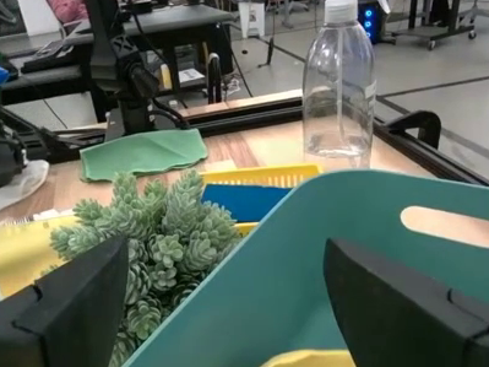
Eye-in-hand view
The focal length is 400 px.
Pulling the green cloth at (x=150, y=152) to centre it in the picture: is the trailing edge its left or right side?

Left.

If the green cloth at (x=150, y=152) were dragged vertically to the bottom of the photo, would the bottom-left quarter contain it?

Yes.

